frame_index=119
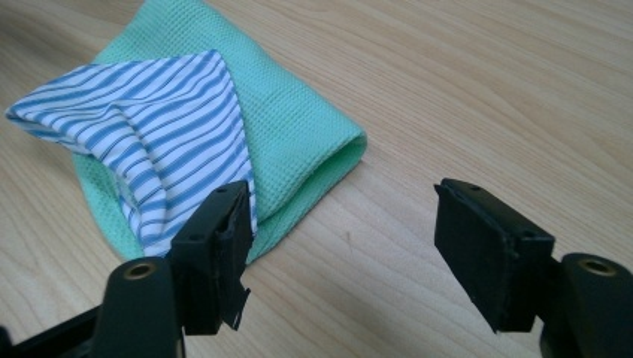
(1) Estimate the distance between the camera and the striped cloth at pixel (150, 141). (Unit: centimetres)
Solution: 16.0 cm, roughly.
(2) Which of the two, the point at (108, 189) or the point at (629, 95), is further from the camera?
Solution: That would be the point at (629, 95).
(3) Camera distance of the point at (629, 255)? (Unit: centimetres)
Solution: It's 15.4 cm away.
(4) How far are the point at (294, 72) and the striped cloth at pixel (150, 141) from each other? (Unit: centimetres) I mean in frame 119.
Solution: ~9.9 cm
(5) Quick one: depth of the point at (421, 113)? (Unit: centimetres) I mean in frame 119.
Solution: It's about 19.4 cm away.
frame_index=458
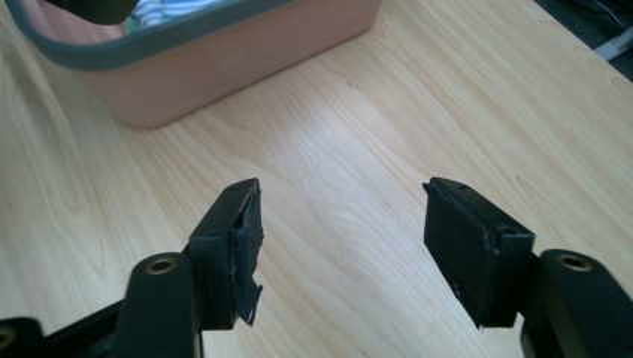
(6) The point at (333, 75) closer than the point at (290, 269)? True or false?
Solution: false
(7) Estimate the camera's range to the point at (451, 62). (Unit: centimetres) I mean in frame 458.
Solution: Looks like 30.6 cm.
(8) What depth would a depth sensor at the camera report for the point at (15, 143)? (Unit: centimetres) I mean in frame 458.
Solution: 23.3 cm or so.
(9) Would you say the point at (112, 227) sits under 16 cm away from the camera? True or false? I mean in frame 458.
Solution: false
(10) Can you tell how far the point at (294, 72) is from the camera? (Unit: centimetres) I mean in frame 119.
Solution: 21.0 cm.
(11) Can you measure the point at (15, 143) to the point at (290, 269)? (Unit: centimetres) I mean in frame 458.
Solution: Around 21.9 cm, point to point.
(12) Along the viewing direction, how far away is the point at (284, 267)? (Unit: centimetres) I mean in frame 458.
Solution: That's 21.8 cm.
